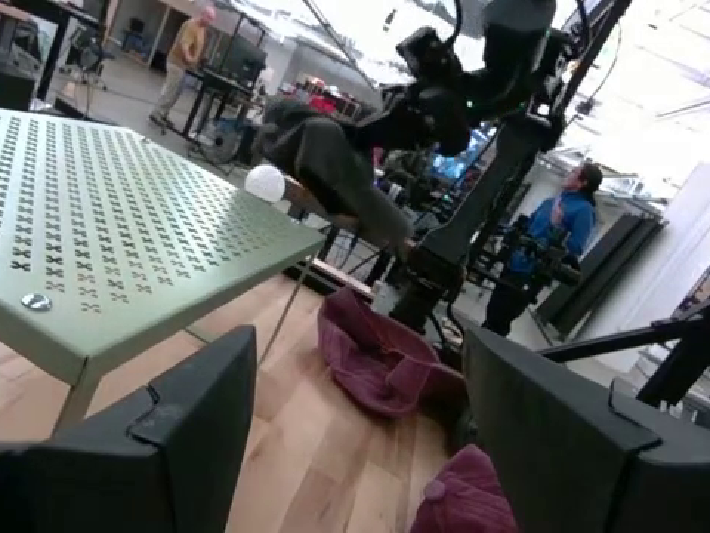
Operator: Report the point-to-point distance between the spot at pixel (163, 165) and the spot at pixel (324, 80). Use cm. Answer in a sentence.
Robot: I get 395.6 cm.
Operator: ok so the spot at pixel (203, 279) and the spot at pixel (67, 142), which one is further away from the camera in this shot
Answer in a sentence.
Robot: I'd go with the spot at pixel (67, 142).
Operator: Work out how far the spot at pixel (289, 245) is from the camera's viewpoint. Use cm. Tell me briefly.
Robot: 31.7 cm.
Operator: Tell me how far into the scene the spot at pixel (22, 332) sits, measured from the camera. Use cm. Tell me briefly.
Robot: Around 13.6 cm.
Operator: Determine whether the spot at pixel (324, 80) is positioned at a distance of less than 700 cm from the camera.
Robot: yes
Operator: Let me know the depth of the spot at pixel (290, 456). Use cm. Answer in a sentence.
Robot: It's 36.2 cm away.
